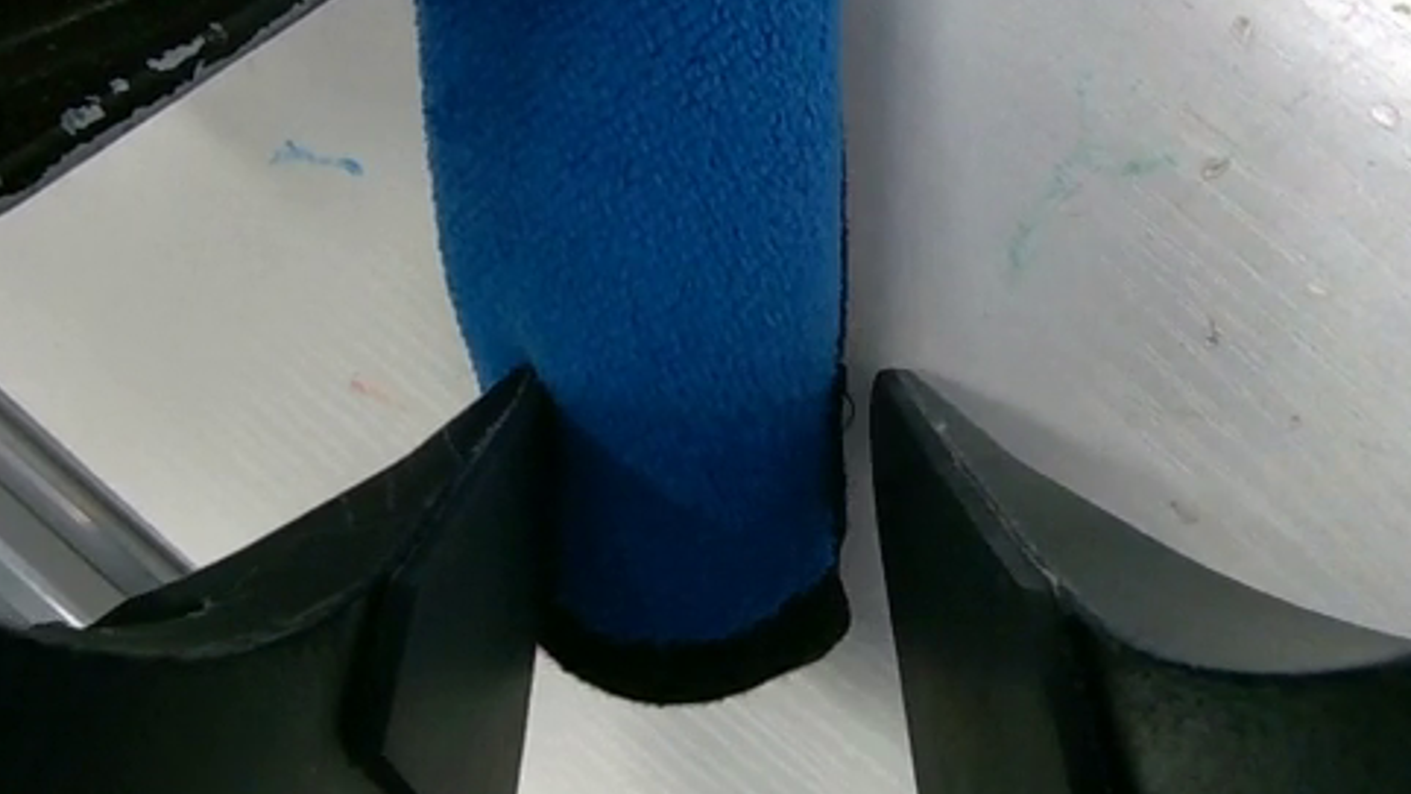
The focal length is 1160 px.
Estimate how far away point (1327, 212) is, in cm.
13.1
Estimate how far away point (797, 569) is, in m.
0.139
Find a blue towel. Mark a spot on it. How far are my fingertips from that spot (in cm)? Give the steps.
Where the fingertips would meet: pixel (715, 397), depth ≈ 14.9 cm
Blue towel: pixel (627, 27), depth ≈ 12.0 cm
Forward = object depth − fingertip depth = 12.0 − 14.9 = -2.9 cm
Right of the fingertips ≈ -0.9 cm
Down from the fingertips ≈ -4.2 cm
Total distance = √(forward² + right² + down²) = √((-2.9)² + (-0.9)² + (-4.2)²) = 5.2 cm
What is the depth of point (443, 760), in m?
0.090
